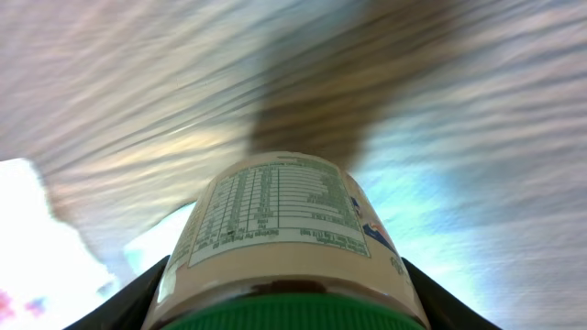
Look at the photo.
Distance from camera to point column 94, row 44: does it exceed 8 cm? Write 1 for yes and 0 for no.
1

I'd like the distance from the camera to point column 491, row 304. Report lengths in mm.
160 mm

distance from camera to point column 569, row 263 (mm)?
135 mm

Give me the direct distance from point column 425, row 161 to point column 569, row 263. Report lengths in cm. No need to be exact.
9 cm

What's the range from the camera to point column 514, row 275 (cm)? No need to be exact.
15 cm

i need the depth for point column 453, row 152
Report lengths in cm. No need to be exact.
12 cm

